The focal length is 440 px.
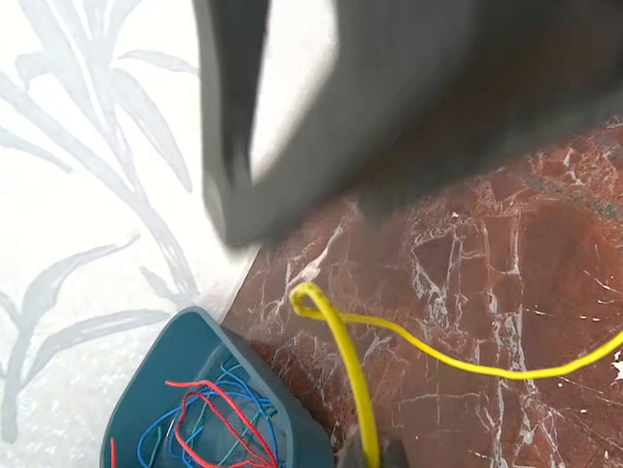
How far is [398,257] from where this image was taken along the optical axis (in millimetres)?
398

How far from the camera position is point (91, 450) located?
539 millimetres

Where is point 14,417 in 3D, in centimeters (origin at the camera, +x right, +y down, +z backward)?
(-28.0, 16.4, -49.0)

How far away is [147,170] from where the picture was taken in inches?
19.95

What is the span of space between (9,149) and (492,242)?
42.7cm

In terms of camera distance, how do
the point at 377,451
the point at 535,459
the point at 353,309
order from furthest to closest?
1. the point at 353,309
2. the point at 535,459
3. the point at 377,451

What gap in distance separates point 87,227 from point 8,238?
6.2cm

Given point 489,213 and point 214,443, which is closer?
point 489,213

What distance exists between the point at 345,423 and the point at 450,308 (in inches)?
4.84

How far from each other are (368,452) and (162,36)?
48.9 cm

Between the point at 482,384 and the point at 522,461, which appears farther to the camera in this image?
the point at 482,384

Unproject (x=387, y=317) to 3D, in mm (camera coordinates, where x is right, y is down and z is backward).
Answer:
(67, 66, -380)

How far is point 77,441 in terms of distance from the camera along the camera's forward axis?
1.732 ft

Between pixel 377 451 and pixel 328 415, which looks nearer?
pixel 377 451

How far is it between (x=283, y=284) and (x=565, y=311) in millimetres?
291

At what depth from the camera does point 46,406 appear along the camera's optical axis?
50.4 cm

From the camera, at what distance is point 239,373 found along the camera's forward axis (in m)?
0.479

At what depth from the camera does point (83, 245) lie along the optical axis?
48.9 cm

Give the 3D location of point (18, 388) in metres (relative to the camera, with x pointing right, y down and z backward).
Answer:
(-0.275, 0.137, -0.486)

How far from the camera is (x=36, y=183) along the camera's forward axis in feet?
1.494

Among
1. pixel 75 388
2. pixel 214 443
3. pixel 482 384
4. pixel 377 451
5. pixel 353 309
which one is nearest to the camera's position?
pixel 377 451

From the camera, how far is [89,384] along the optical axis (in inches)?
20.53

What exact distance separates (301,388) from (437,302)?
0.151 m
